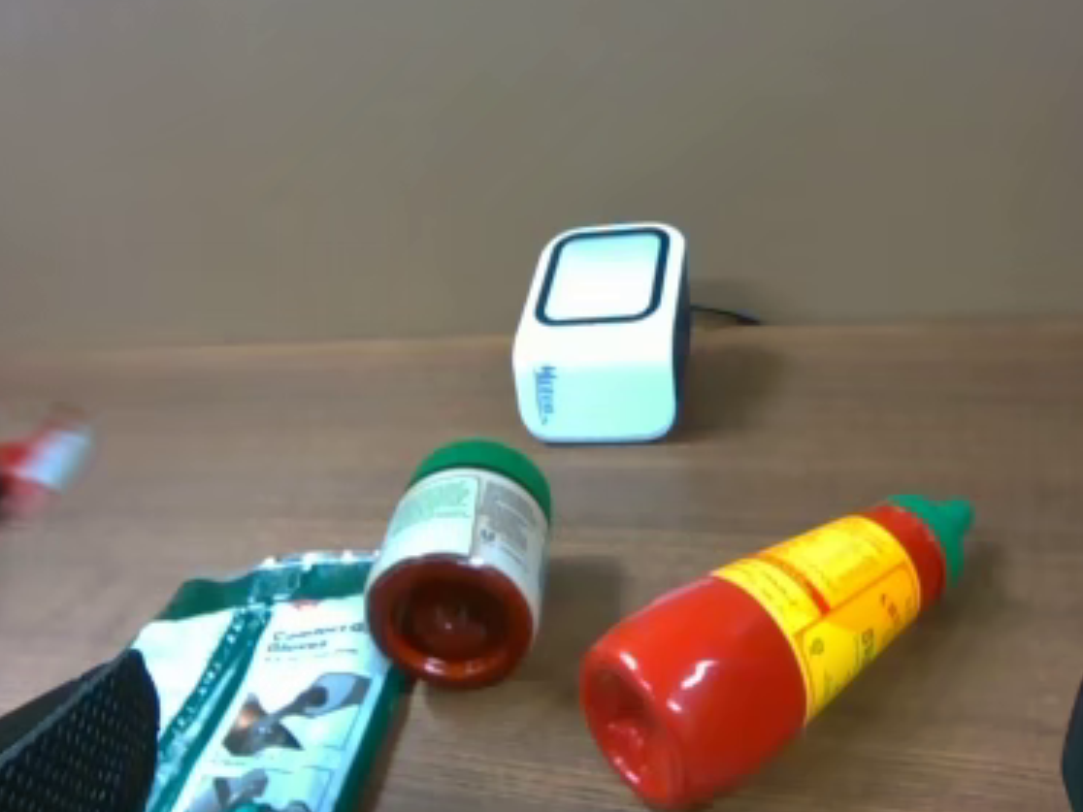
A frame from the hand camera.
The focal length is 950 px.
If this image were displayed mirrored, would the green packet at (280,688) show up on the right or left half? right
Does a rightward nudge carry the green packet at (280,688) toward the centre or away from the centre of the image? toward the centre
